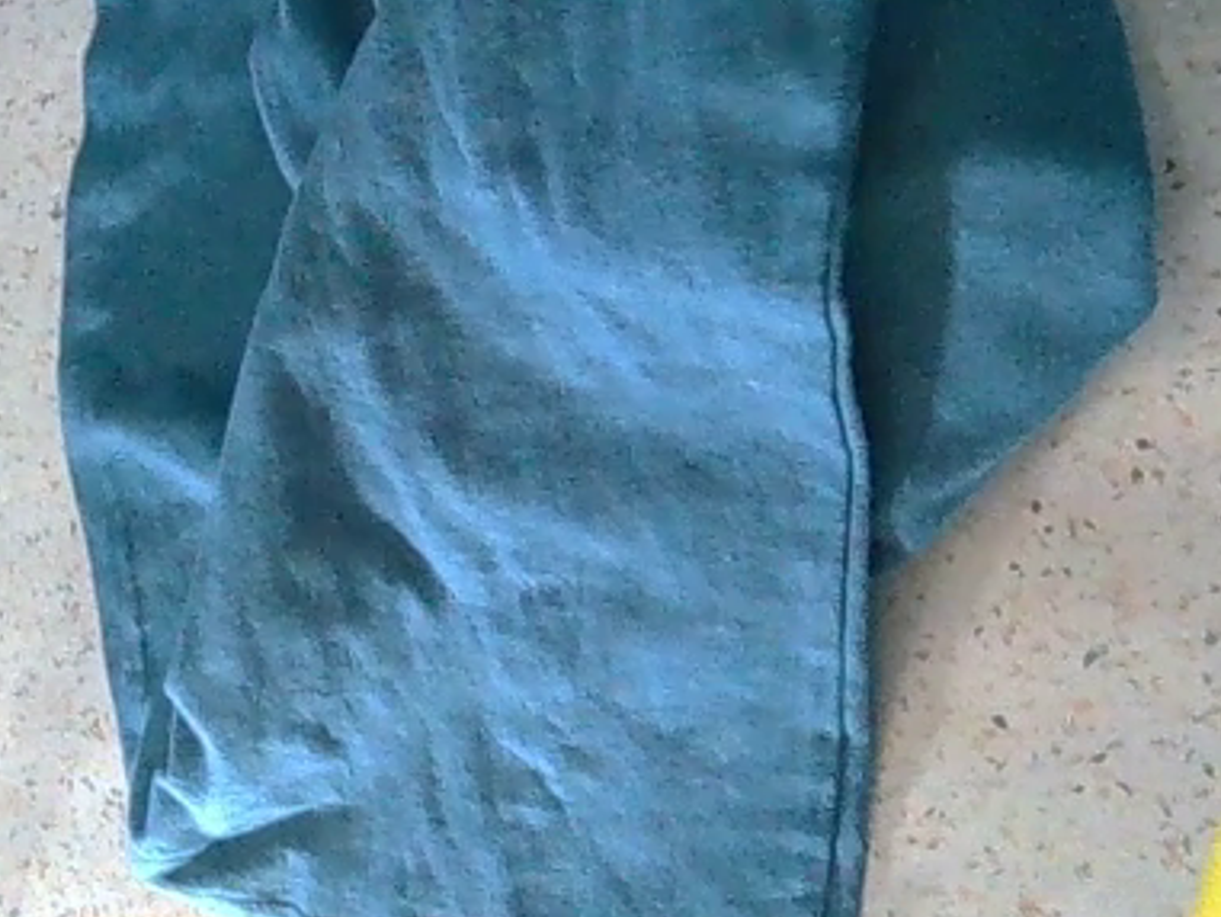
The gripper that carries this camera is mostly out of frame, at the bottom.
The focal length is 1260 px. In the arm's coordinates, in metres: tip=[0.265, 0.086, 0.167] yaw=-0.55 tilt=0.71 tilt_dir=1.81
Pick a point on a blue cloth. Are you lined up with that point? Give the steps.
Blue cloth: at (607, 200)
Going straight down, the gripper lands at: (1020, 607)
Offset right in the image ≈ -0.050 m
Offset up in the image ≈ 0.069 m
Image right, in the arm's axes = (cos(yaw), sin(yaw)) = (cos(-0.55), sin(-0.55)) = (0.853, -0.523)
Image up, in the arm's axes = (-sin(yaw), cos(yaw)) = (0.523, 0.853)
Move = offset right · image right + offset up · image up = -0.050 · (0.853, -0.523) + 0.069 · (0.523, 0.853) = (-0.007, 0.085) m
Goal = tip + move = (0.265, 0.086) + (-0.007, 0.085) = (0.258, 0.171) m
Length of the move = √((-0.007)² + 0.085²) = 0.085 m
Lined up (within 0.02 m)? 0.085 ≥ 0.02, so no
